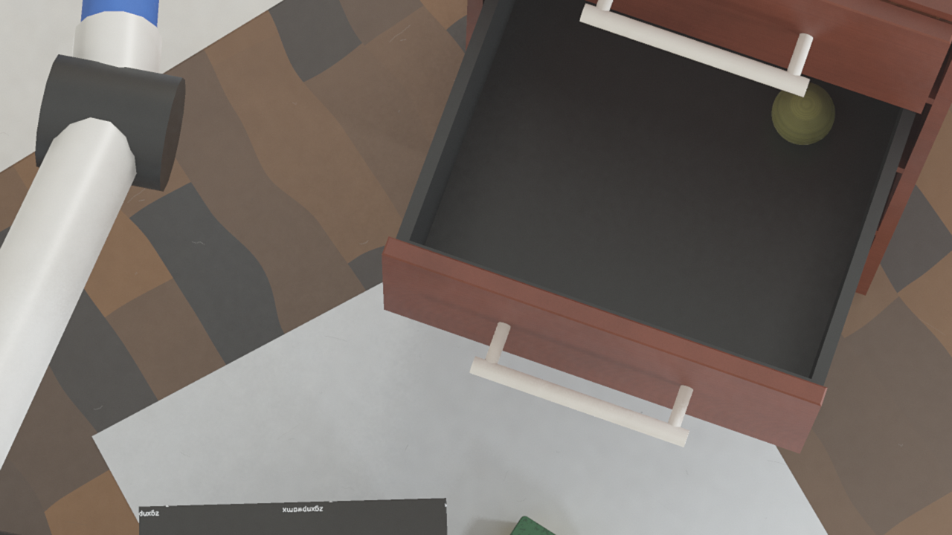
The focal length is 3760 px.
distance camera to the ball at (803,115) (feet): 8
the spot at pixel (550,531) distance to camera (feet): 9
camera depth of the spot at pixel (169,341) (feet): 9
d(the spot at pixel (169,341), the ball at (803,115)) (feet): 2
